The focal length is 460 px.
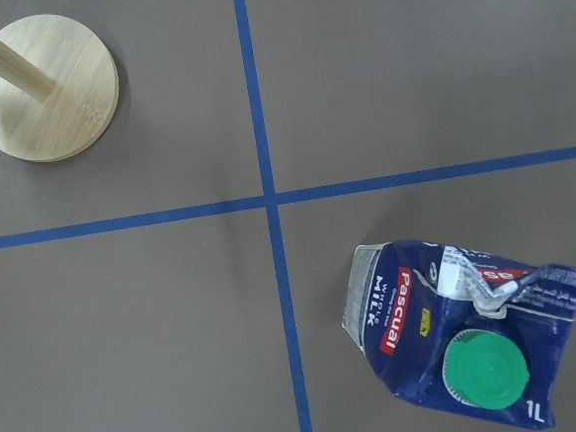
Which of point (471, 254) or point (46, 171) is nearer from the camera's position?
point (471, 254)

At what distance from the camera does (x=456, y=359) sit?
19.0 centimetres

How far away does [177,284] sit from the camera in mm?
391

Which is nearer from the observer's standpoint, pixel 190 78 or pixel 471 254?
pixel 471 254

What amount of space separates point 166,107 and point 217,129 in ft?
0.162

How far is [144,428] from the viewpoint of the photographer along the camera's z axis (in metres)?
0.382

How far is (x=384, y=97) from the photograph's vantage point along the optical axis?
1.320 ft

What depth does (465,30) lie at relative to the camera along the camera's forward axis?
40.7cm

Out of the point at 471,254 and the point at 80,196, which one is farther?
the point at 80,196

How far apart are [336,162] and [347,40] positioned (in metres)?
0.109

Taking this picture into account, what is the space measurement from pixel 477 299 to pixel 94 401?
1.091ft

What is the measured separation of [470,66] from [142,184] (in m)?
0.303

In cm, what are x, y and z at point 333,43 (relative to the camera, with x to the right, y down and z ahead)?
(4.0, -15.1, 40.6)

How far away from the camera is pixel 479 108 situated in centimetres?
40.1

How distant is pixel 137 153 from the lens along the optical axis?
1.310 feet

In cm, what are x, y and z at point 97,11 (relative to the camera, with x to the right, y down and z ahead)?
(-17.0, -18.3, 40.9)

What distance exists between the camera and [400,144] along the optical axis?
0.399 meters

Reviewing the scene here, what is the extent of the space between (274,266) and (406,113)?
0.175m

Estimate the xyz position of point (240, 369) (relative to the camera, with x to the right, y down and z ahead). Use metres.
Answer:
(-0.040, 0.129, 0.385)

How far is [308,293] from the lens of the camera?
1.280ft

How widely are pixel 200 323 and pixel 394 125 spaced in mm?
239
